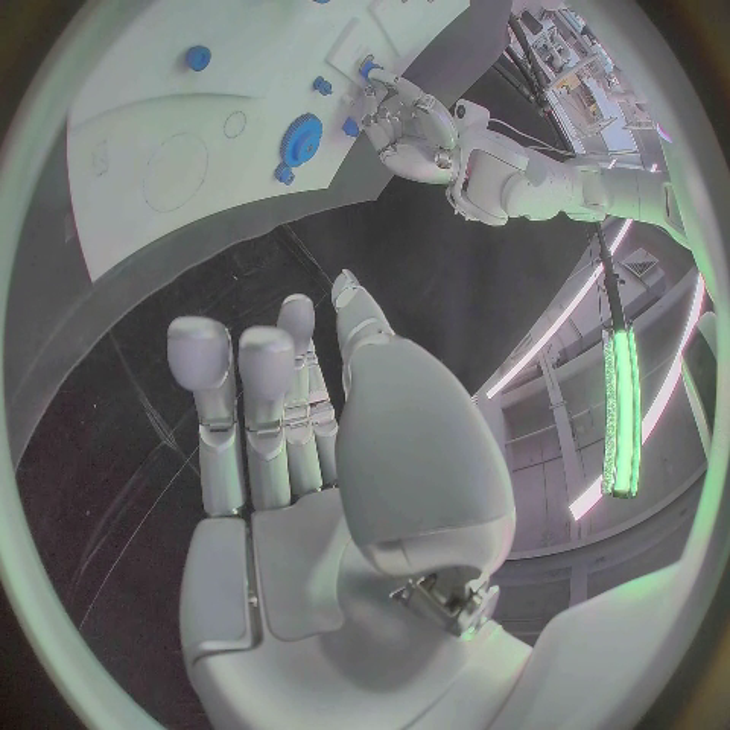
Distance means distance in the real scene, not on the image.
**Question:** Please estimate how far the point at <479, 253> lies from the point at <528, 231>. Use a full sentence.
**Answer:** The vector from the point at <479, 253> to the point at <528, 231> has a length of 29.8 cm.

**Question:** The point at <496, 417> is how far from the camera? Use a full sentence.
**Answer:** The image puts the point at <496, 417> at a depth of 221.1 cm.

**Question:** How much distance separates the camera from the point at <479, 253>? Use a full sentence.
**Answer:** The point at <479, 253> appears at a camera distance of 86.4 cm.

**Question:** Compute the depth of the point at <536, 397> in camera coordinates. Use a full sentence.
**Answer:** The estimated depth of the point at <536, 397> from the camera is 213.2 cm.

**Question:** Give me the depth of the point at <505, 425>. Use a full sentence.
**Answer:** The point at <505, 425> lies at roughly 234.1 cm from the camera.

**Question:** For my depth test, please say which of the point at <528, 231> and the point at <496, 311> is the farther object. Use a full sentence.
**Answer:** Of the point at <528, 231> and the point at <496, 311>, the camera is farther from the point at <496, 311>.

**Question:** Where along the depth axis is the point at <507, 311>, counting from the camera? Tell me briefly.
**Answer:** The depth of the point at <507, 311> is 95.9 cm.

